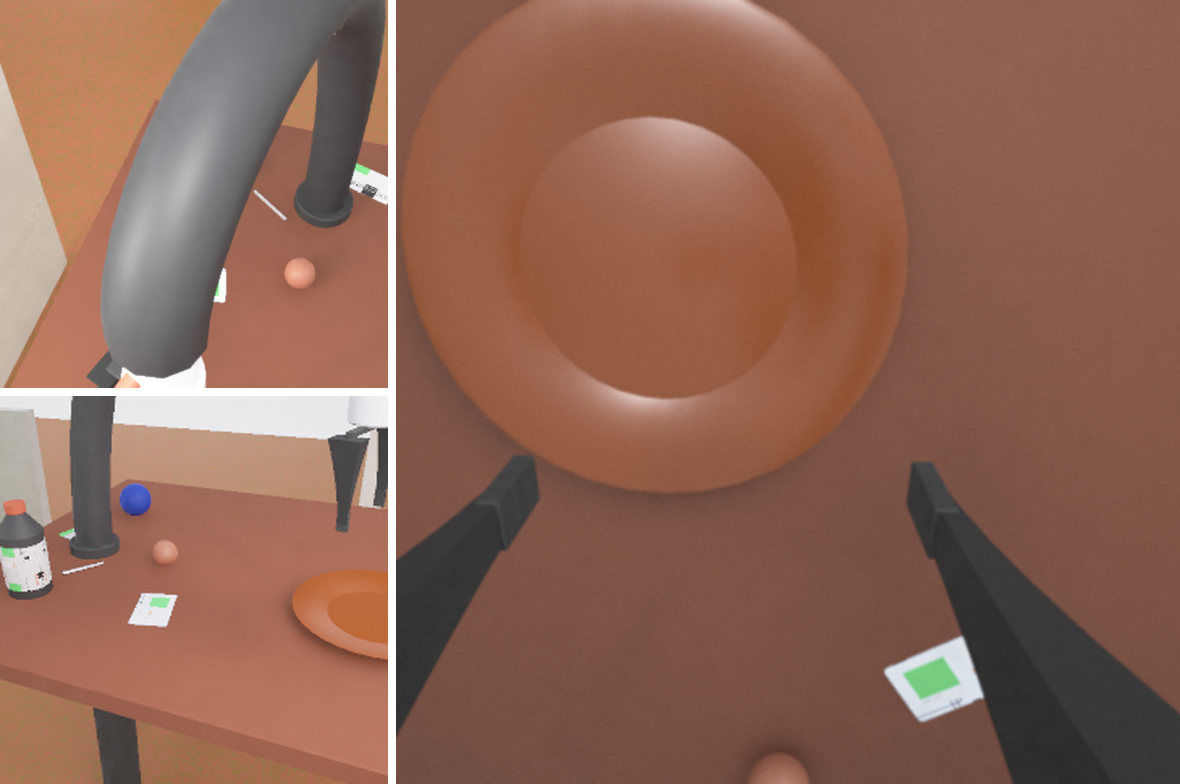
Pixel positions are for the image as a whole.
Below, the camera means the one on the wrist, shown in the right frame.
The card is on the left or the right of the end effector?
right
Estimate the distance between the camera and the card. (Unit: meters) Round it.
0.38 m
